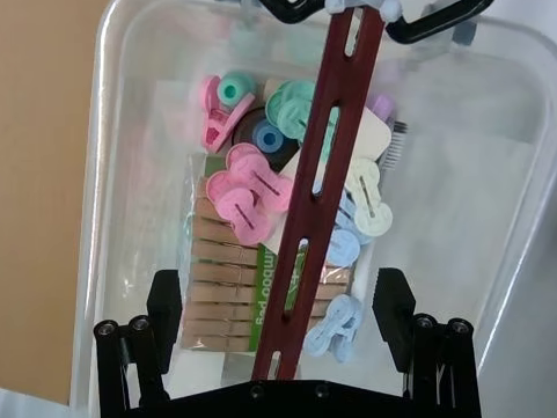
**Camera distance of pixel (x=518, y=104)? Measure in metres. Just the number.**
0.199

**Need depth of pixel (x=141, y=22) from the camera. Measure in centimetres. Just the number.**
18.3

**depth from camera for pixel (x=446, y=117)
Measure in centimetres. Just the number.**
31.8

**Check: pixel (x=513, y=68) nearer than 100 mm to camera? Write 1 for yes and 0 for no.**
0

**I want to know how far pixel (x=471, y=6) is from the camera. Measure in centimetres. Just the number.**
16.4

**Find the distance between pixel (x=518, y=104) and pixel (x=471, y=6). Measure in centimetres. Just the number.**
5.5

